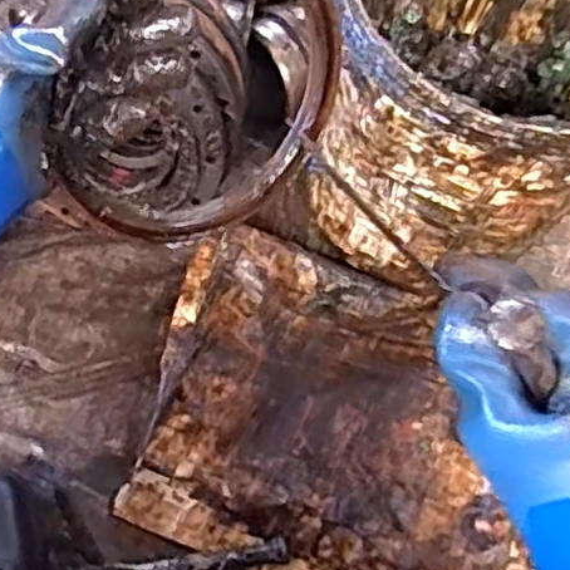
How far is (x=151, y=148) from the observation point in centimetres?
84.0

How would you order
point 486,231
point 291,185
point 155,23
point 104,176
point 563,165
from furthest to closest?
point 291,185, point 104,176, point 486,231, point 563,165, point 155,23

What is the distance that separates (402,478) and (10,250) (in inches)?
18.97

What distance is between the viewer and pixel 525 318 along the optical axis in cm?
27.4

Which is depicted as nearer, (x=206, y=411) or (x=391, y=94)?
(x=391, y=94)

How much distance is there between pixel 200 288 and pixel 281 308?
0.095 meters

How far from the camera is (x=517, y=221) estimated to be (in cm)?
72.1

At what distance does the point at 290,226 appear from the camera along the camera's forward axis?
893mm

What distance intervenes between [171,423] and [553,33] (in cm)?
54.7

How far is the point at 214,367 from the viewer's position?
79.5 cm

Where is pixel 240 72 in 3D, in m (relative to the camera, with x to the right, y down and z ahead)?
(-0.046, -0.216, 0.789)

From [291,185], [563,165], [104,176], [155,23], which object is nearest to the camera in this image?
[155,23]

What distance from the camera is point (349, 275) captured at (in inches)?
34.45

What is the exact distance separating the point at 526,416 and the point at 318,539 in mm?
492

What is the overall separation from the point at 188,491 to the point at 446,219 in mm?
353

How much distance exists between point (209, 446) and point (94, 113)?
0.434 m

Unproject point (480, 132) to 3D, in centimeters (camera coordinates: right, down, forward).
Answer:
(14.3, -11.4, 60.3)

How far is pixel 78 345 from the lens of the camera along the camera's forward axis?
81.7 cm

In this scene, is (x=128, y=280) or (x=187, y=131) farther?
(x=128, y=280)

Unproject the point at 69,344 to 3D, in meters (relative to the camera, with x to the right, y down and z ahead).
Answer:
(-0.231, 0.064, 0.819)

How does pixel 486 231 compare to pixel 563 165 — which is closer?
pixel 563 165

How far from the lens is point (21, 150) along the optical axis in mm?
359

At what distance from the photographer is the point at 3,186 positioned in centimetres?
35.7
